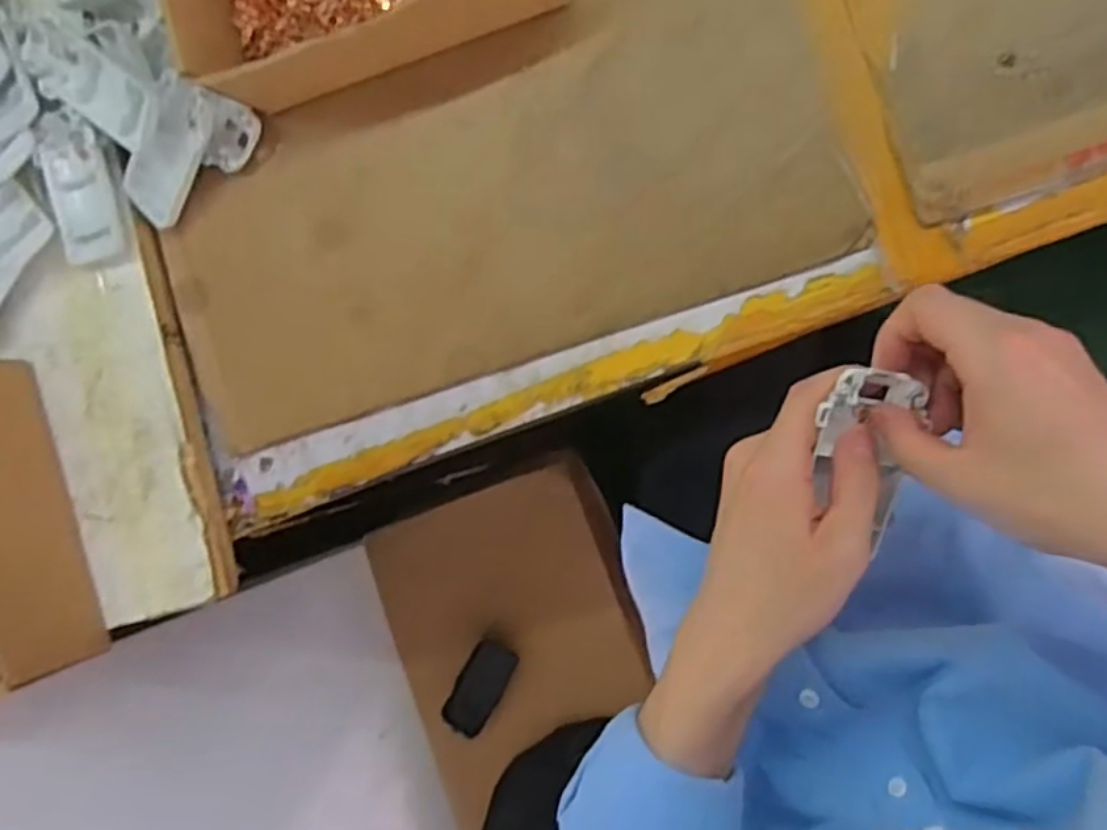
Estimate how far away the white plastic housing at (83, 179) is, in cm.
51.4
